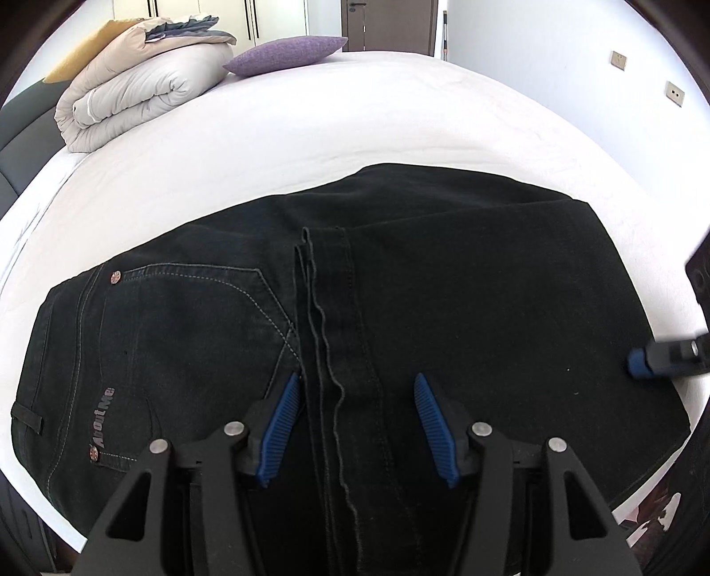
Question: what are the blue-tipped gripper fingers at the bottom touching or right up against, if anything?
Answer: the black denim garment

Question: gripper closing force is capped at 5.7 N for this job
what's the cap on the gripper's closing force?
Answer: 5.7 N

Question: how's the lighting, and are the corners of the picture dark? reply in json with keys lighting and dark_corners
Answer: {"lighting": "bright", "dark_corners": true}

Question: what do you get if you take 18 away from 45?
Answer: taking 18 away from 45 leaves 27.

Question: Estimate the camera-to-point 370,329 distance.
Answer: 13.3 cm

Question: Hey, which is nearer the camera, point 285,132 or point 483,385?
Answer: point 483,385

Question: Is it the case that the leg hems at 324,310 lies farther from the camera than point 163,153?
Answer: no

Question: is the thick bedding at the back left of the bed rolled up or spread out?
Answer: it's rolled up into a thick bundle.

